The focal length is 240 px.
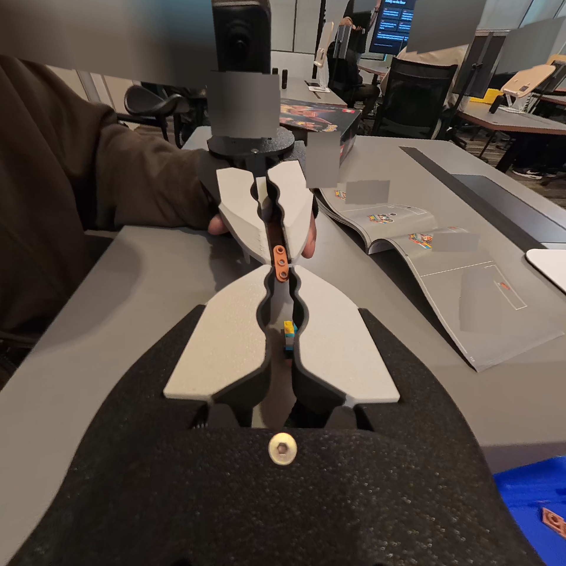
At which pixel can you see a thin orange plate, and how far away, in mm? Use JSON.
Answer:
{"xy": [281, 263], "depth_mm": 144}

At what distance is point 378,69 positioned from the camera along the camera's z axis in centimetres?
339.8

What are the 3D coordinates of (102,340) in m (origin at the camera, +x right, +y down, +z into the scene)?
(-0.158, 0.050, 0.207)

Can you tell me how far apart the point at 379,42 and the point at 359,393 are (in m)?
6.046

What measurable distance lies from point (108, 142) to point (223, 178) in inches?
9.68

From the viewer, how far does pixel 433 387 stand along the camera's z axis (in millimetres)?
67

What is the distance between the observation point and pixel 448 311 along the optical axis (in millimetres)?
239

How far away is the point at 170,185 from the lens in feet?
0.979

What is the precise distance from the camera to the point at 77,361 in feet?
0.631

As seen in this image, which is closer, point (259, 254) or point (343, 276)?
point (259, 254)

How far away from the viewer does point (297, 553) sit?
0.038m

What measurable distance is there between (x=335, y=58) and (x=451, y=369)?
13.341 feet

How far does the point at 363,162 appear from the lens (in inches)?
21.76

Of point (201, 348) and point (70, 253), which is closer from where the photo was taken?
point (201, 348)

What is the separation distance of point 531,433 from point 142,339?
0.319m

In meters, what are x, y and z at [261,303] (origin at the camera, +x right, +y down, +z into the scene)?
(-0.009, 0.009, 0.097)

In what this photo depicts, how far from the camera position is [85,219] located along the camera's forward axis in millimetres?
335

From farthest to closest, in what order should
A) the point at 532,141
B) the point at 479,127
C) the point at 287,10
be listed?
1. the point at 287,10
2. the point at 479,127
3. the point at 532,141

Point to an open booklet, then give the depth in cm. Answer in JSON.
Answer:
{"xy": [444, 291], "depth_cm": 25.0}
